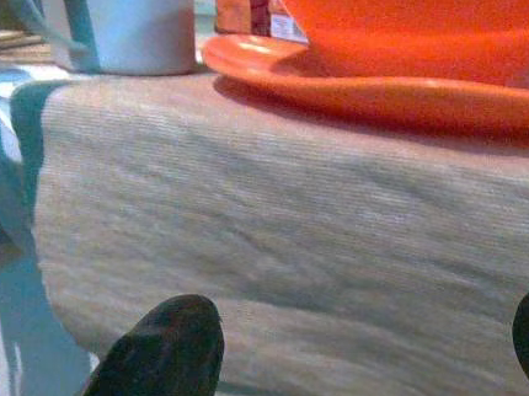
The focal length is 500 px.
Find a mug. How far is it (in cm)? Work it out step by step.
Location: (116, 26)
Edge pixels: (27, 26), (193, 26)
Size in pixels = 193 − 27 = 166 px
Real size ≈ 8.1 cm
Depth = focal length × real size ÷ size in pixels = 500 × 8.1 ÷ 166 = 24.4 cm
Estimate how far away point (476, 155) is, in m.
0.159
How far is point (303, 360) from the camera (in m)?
0.213
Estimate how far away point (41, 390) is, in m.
0.368
